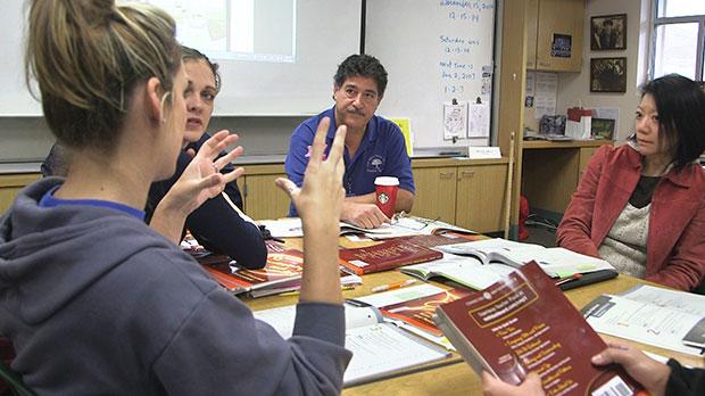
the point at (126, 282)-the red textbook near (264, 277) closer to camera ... the point at (126, 282)
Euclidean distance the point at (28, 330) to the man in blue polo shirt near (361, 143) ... 6.3 feet
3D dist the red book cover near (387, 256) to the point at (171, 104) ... 3.1 feet
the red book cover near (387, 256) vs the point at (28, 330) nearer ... the point at (28, 330)
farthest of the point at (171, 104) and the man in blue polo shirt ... the man in blue polo shirt
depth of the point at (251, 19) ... 12.4 feet
